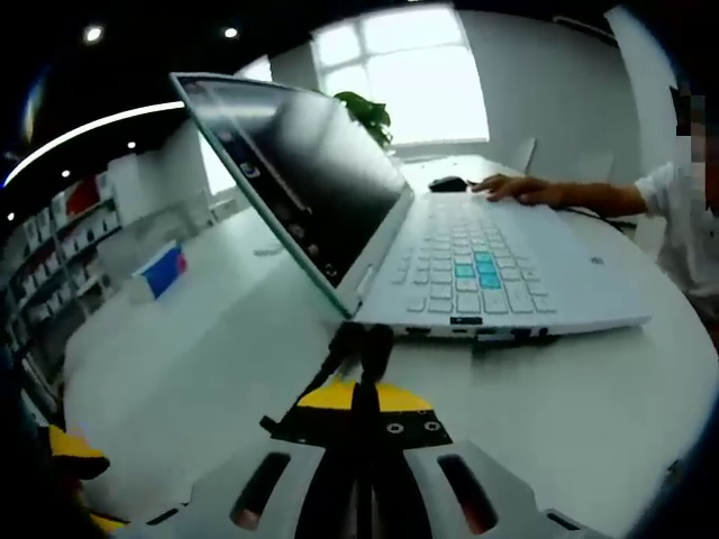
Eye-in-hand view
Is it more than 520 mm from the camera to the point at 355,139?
Nope
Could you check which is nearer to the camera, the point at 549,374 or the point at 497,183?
the point at 549,374
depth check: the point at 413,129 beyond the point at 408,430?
Yep
